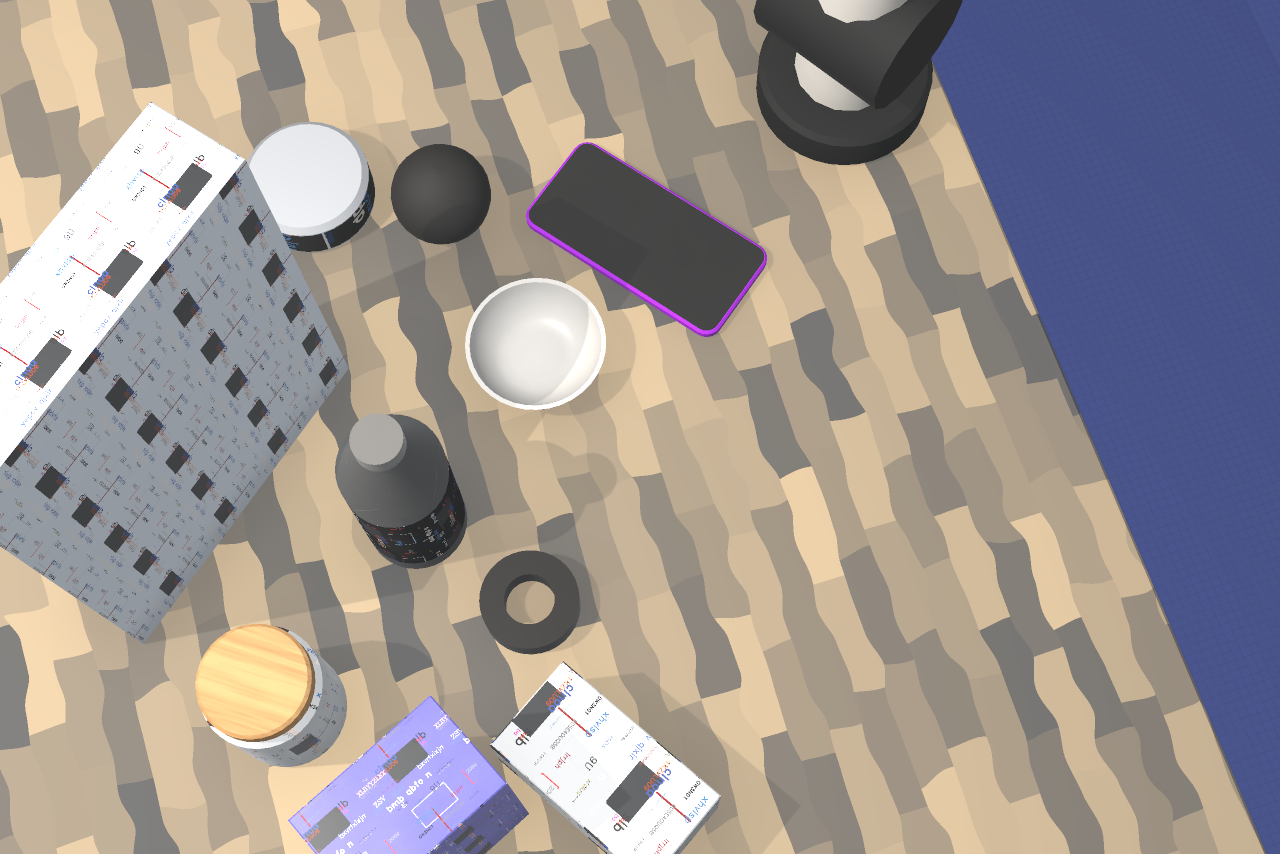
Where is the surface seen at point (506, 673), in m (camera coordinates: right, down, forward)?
(-0.084, 0.155, 1.082)

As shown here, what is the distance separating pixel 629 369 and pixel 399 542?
0.673 feet

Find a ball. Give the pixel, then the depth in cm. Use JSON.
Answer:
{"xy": [440, 194], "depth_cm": 111.7}

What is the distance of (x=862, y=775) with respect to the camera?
1.060 meters

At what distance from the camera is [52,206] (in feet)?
3.895

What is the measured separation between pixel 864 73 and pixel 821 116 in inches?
3.58

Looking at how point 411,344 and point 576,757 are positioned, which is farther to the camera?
point 411,344

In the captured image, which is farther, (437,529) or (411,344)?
(411,344)

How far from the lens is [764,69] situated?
117.5cm

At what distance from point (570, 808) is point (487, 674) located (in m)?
0.127

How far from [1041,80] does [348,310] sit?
1132 millimetres

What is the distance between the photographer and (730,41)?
4.010 feet

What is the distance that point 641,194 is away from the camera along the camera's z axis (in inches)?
46.30

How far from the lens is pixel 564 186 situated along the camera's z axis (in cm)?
117.9

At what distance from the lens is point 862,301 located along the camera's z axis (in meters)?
1.158

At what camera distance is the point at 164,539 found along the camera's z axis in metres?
1.029

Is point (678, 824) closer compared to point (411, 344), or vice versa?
point (678, 824)

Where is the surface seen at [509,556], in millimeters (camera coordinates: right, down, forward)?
(-82, 82, 1086)
